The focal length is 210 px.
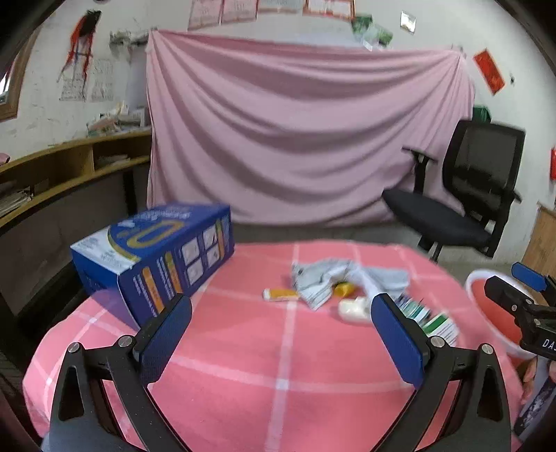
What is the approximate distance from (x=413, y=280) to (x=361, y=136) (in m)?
0.86

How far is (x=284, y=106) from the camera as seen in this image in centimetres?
88.2

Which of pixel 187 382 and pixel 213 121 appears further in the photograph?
pixel 213 121

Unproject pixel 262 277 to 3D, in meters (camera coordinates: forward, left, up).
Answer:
(0.274, 0.022, -0.057)

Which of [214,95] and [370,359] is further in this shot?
[214,95]

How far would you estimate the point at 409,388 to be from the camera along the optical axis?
12.1 centimetres

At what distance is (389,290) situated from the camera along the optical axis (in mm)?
227

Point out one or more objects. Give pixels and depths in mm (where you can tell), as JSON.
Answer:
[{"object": "black office chair", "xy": [466, 202]}, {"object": "small orange tube", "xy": [280, 295], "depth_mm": 238}, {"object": "pink cloth", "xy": [295, 139], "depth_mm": 936}, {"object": "big blue box", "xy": [156, 257], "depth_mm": 167}, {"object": "pink checked tablecloth", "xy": [243, 362], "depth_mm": 156}]

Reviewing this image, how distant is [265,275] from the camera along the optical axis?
0.915ft

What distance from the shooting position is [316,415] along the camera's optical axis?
114 millimetres

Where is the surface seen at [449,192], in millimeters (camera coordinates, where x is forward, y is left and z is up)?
(826, -879, 219)

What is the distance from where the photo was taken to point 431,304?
233 millimetres

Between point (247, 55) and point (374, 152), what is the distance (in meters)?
0.80

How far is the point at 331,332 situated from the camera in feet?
0.64

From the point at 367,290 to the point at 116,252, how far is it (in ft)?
0.87

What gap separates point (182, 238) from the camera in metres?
0.20

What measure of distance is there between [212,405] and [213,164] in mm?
1028

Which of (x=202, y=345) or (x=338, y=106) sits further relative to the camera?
(x=338, y=106)
